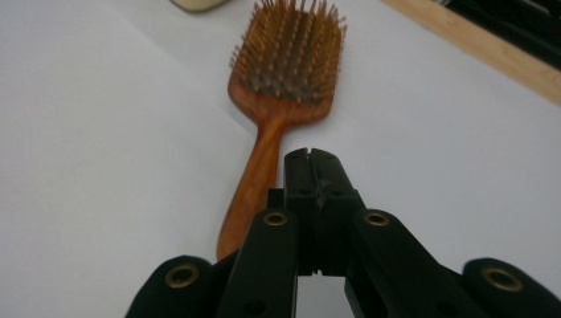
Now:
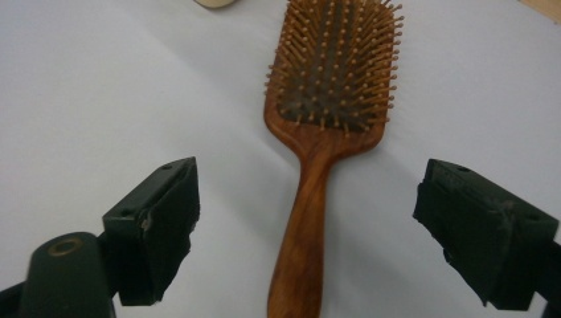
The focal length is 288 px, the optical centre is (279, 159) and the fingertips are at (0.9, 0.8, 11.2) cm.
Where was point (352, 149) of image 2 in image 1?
[303, 117]
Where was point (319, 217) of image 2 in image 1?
[272, 167]
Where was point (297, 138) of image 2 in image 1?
[255, 106]
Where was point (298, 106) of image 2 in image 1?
[257, 81]
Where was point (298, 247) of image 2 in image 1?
[251, 189]
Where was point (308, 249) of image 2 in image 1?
[260, 192]
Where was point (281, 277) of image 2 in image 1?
[233, 216]
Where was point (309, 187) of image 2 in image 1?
[264, 143]
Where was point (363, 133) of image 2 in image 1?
[313, 105]
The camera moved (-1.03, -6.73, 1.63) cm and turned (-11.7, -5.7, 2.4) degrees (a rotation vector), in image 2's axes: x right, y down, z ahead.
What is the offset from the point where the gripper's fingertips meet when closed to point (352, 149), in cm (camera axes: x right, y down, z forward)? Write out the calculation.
Match in image 1: (303, 117)
Lens distortion: small
Corrected for the turn = (303, 117) rotated by (11.7, 5.7, -2.4) degrees = (331, 51)
Disparity in y = 51 − 149 = -98 px
Pixels from centre = 51 − 159 = -108 px
Depth = (focal length × move down − pixels from centre × move ahead) ÷ disparity = (288 × (-6.73) − (-108) × 1.63) ÷ (-98) = (-1938.24 − (-176.04)) ÷ (-98) = -1762.2 ÷ (-98) = 18.0 cm
Right of the camera = (x − centre x) × depth ÷ focal length = (352 − 279) × 18.0 ÷ 288 = 4.6 cm
Down from the camera = (y − centre y) × depth ÷ focal length = (149 − 159) × 18.0 ÷ 288 = -0.6 cm
From the fingertips = (right, down, depth) − fingertips = (4.6, -0.6, 18.0) − (0.9, 0.8, 11.2) = (3.7, -1.4, 6.8) cm
Is that point where the fingertips would close? no
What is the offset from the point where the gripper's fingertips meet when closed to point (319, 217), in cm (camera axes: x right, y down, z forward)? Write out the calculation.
Match in image 1: (272, 167)
Lens distortion: small
Corrected for the turn = (272, 167) rotated by (11.7, 5.7, -2.4) degrees = (300, 107)
Disparity in y = 107 − 217 = -110 px
Pixels from centre = 107 − 159 = -52 px
Depth = (focal length × move down − pixels from centre × move ahead) ÷ disparity = (288 × (-6.73) − (-52) × 1.63) ÷ (-110) = (-1938.24 − (-84.76)) ÷ (-110) = -1853.48 ÷ (-110) = 16.8 cm
Right of the camera = (x − centre x) × depth ÷ focal length = (319 − 279) × 16.8 ÷ 288 = 2.3 cm
Down from the camera = (y − centre y) × depth ÷ focal length = (217 − 159) × 16.8 ÷ 288 = 3.4 cm
From the fingertips = (right, down, depth) − fingertips = (2.3, 3.4, 16.8) − (0.9, 0.8, 11.2) = (1.4, 2.6, 5.6) cm
Is that point where the fingertips would close? no
